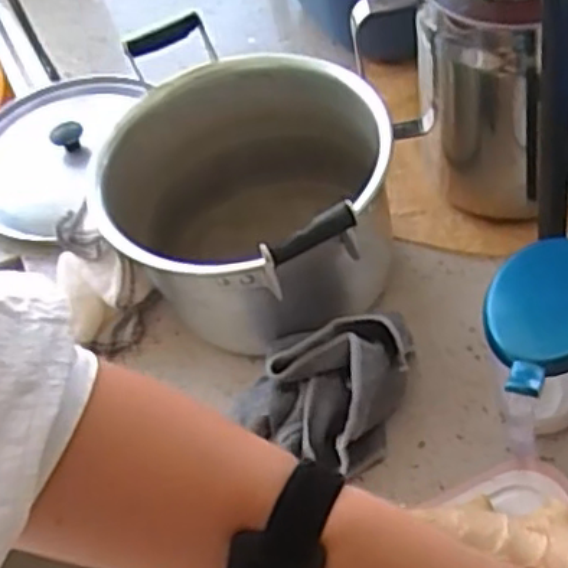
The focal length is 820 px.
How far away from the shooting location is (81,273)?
59.8 cm

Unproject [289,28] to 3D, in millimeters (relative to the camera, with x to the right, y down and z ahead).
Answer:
(11, -251, 872)

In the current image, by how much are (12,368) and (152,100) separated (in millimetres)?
371

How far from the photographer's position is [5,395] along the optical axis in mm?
265

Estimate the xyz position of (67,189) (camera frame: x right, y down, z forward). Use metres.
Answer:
(-0.178, -0.075, 0.754)

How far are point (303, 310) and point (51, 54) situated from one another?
1.576 ft

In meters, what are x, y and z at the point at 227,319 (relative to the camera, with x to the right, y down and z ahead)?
(-0.035, 0.024, 0.543)

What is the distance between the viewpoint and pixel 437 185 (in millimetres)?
656

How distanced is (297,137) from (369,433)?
0.243 m

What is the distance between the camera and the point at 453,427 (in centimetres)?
51.7

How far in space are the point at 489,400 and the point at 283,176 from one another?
247 millimetres

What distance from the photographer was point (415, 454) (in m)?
0.509

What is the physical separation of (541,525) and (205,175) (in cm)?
36.8

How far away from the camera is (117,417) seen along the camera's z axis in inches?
12.20

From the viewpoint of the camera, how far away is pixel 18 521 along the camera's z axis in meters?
0.268

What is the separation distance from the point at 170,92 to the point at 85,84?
0.747ft

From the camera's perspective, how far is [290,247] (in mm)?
456

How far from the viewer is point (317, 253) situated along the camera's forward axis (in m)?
0.511
